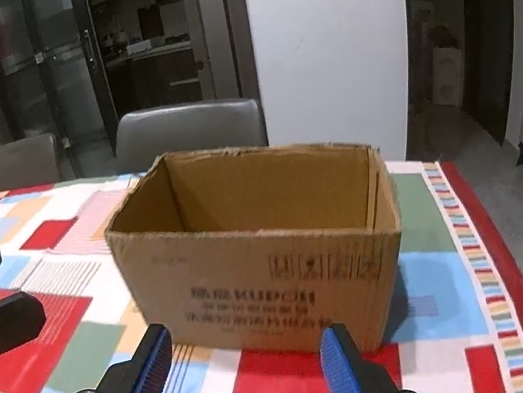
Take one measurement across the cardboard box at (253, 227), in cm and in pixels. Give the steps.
Actual size ≈ 20.0 cm
Edges: (253, 148), (253, 347)
Size in pixels = 347 - 148 = 199 px
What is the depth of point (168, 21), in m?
3.230
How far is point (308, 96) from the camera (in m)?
1.293
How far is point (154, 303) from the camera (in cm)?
31.3
